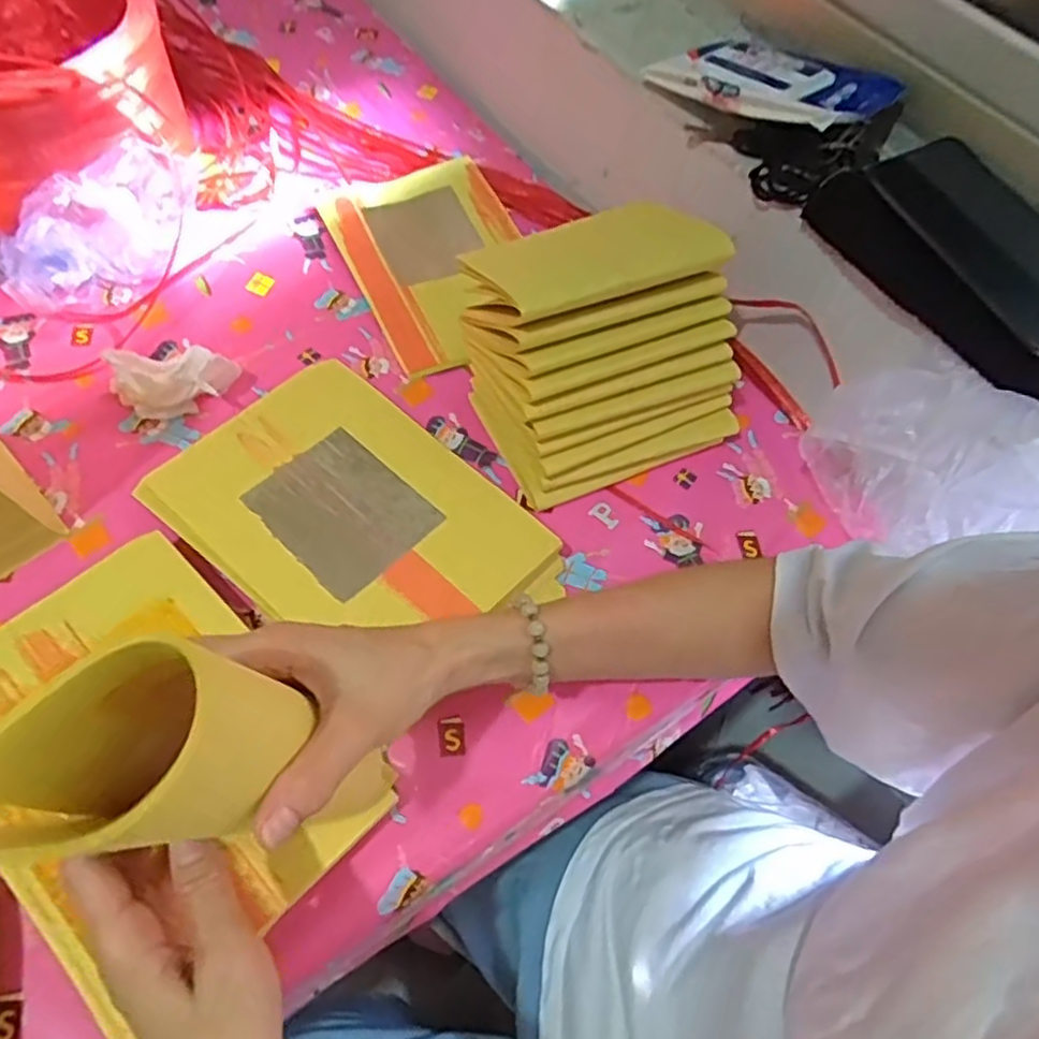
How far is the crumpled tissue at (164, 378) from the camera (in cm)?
52.9
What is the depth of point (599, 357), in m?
0.450
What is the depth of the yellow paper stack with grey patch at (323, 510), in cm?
48.4
